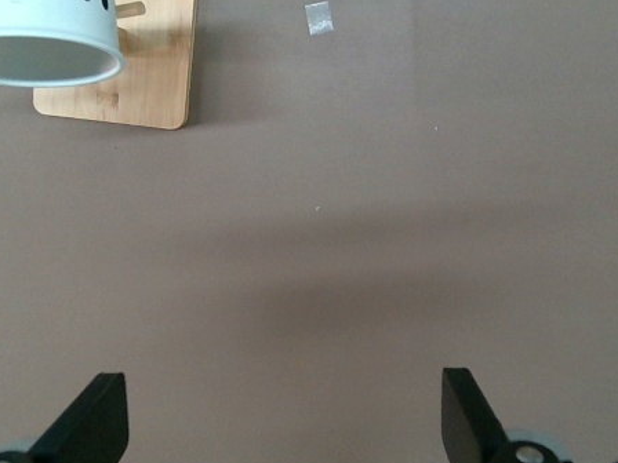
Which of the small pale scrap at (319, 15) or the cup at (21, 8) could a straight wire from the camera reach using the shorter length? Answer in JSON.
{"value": "the cup"}
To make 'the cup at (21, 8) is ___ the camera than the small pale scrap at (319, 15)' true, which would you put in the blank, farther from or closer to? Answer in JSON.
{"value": "closer to"}
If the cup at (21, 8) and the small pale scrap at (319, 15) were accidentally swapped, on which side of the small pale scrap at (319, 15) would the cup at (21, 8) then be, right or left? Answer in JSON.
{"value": "right"}
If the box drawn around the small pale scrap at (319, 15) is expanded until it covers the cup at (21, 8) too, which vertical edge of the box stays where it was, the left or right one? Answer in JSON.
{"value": "right"}
